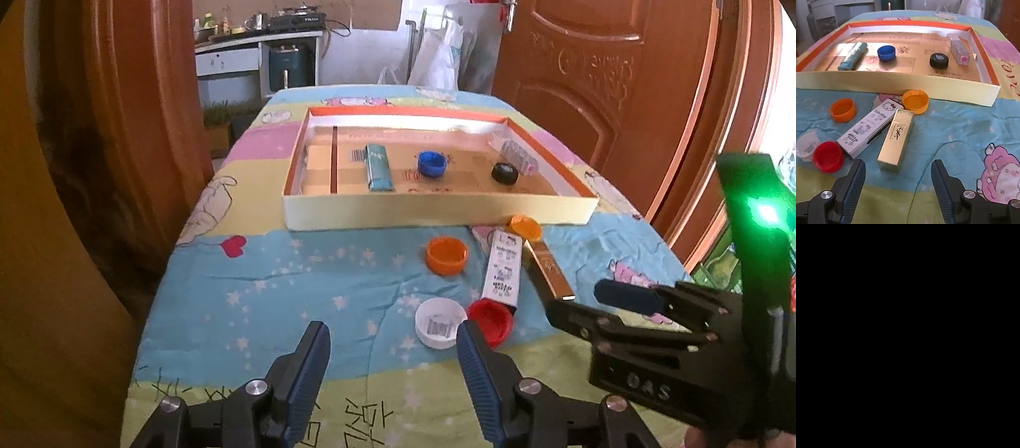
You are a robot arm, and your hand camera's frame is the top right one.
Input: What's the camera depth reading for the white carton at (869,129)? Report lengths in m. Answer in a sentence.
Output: The z-distance from the camera to the white carton at (869,129) is 0.158 m.
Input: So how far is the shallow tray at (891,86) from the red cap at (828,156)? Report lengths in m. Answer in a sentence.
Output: The distance separating the shallow tray at (891,86) and the red cap at (828,156) is roughly 0.108 m.
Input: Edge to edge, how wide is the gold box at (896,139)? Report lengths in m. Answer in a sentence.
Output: For the gold box at (896,139), the width is 0.019 m.
